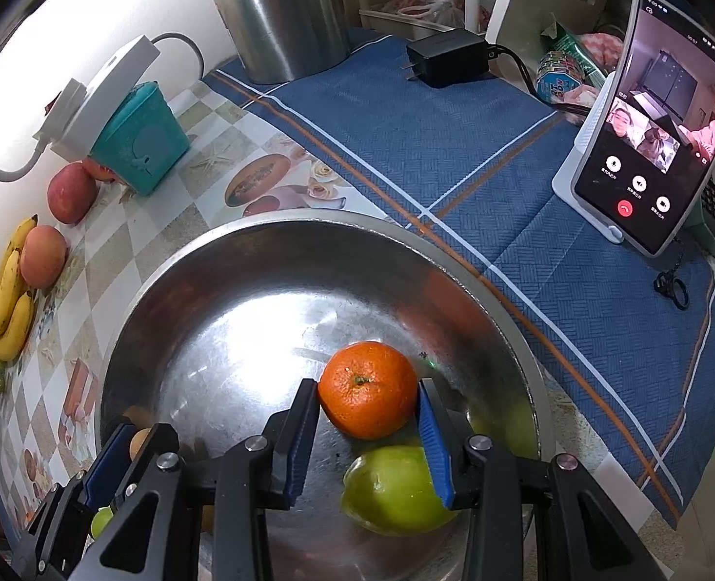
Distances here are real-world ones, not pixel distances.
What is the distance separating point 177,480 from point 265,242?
11.4cm

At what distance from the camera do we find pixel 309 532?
0.366ft

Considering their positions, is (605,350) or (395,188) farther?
(395,188)

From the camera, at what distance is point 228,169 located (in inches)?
8.10

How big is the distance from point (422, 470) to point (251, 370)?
9.9 cm

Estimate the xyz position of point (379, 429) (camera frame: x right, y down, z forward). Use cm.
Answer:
(0.8, 5.1, 10.1)

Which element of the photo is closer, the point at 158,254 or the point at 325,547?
the point at 325,547

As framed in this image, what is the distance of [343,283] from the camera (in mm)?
149

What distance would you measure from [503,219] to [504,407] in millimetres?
108

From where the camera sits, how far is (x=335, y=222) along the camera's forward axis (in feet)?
0.432

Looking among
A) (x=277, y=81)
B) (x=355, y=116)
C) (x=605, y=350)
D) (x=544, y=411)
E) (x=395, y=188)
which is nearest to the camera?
(x=544, y=411)

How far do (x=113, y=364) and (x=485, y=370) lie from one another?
0.196 m

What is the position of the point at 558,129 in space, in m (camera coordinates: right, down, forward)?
(0.168, -0.141, 0.184)

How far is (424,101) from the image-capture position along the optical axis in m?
0.207

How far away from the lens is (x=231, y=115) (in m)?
0.241

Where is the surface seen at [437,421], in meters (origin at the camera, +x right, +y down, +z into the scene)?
(0.025, 0.041, 0.085)

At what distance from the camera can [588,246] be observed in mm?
145

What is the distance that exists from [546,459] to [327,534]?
0.108 meters

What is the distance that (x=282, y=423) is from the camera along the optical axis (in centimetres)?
8.6

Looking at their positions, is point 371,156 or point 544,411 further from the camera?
point 371,156

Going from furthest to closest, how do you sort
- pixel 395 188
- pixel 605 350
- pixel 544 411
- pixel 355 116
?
pixel 355 116 → pixel 395 188 → pixel 605 350 → pixel 544 411

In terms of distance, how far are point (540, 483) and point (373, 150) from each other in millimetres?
202

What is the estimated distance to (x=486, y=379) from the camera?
0.372 feet
